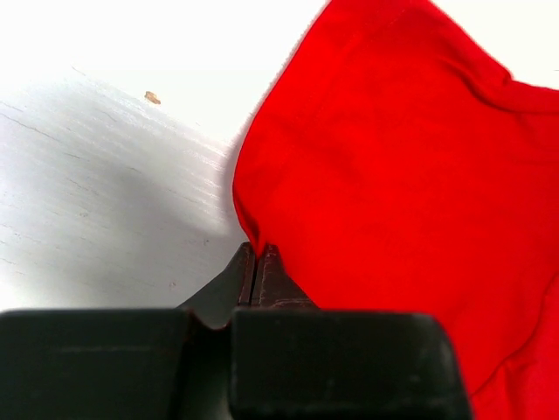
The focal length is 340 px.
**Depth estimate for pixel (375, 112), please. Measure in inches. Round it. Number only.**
6

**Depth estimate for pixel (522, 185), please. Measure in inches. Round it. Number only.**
7

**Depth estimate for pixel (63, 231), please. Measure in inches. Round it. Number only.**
5

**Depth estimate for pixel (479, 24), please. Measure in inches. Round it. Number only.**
6

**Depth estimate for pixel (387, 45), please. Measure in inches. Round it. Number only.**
6

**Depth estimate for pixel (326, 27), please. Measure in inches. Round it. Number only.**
5

